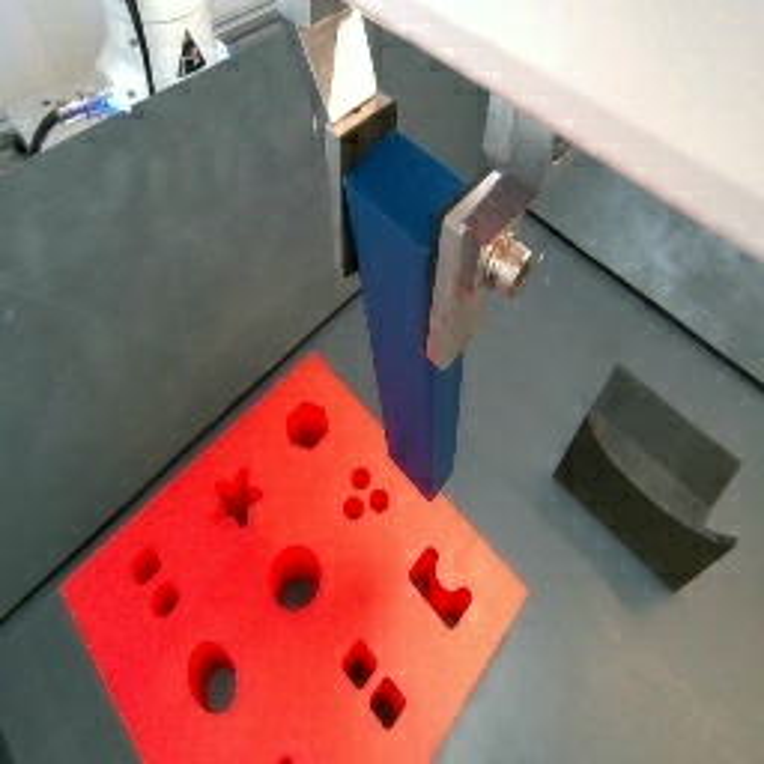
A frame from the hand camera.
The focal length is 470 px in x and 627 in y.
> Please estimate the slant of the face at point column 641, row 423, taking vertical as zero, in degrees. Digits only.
15
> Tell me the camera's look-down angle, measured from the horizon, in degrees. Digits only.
52
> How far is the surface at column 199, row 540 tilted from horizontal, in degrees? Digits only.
1
